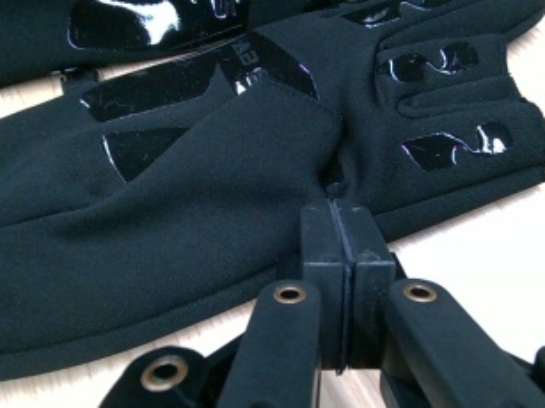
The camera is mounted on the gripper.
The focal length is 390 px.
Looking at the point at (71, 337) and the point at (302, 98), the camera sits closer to the point at (71, 337).
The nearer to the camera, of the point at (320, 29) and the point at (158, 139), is the point at (158, 139).
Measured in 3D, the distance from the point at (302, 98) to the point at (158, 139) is 5 cm.
